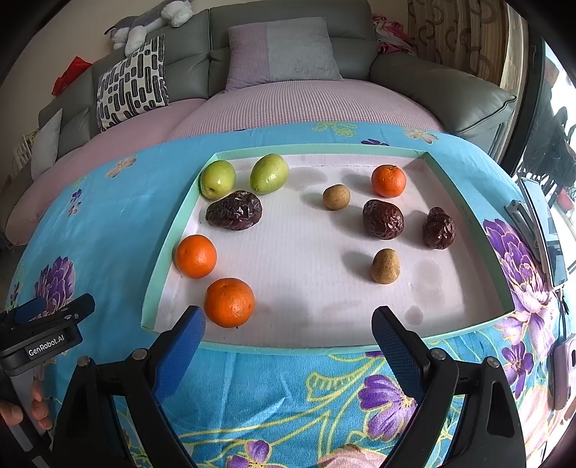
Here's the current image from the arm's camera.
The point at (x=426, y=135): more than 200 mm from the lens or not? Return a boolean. True
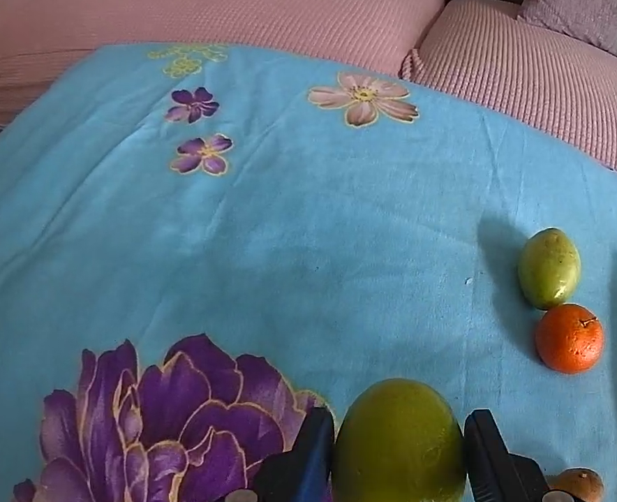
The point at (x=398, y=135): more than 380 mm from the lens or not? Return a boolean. False
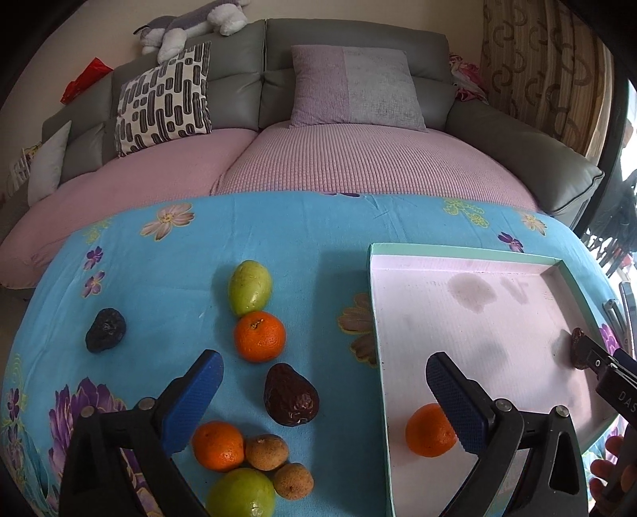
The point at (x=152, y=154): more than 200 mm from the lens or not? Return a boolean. True
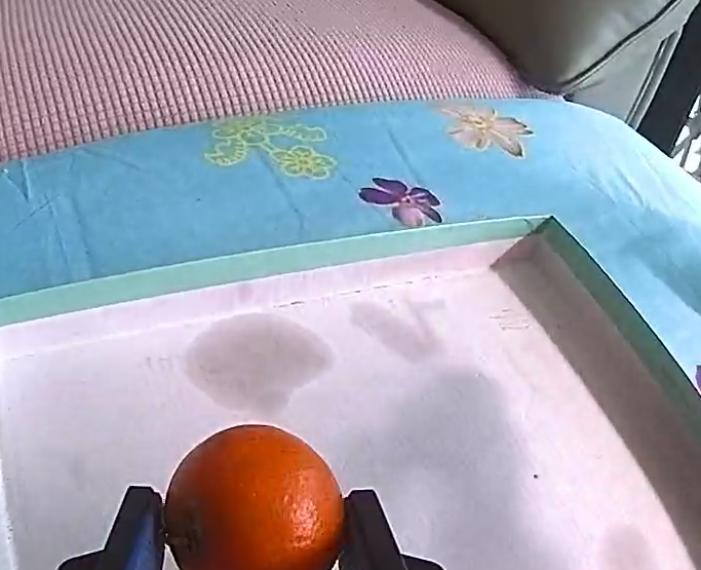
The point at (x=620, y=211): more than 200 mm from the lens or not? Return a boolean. True
